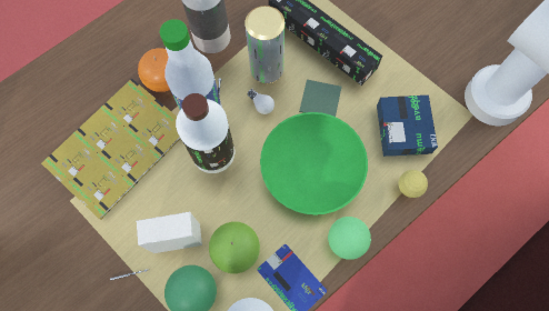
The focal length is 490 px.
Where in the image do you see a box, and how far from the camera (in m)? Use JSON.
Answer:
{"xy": [169, 232], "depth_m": 0.606}

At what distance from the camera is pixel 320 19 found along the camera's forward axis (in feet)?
2.463

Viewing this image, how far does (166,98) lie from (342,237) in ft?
1.134

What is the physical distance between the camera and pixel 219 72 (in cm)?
76.9

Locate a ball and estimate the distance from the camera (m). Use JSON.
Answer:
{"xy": [412, 183], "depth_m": 0.669}

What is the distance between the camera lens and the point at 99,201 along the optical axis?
0.694 m

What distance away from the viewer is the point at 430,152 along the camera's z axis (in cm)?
71.7

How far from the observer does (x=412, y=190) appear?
671 mm

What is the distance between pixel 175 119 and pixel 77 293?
278 millimetres

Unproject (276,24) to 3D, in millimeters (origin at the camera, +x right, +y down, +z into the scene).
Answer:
(3, -173, 641)

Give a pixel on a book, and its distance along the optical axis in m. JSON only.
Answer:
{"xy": [115, 148], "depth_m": 0.720}

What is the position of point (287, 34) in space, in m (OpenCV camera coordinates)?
(0.021, -0.197, 0.790)

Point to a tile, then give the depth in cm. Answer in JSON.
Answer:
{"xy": [320, 98], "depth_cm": 75.1}

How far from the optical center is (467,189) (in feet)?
5.220

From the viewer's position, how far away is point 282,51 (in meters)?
0.698

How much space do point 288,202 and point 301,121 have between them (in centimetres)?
12.3

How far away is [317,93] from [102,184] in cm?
34.6

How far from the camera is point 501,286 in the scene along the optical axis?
133.7cm
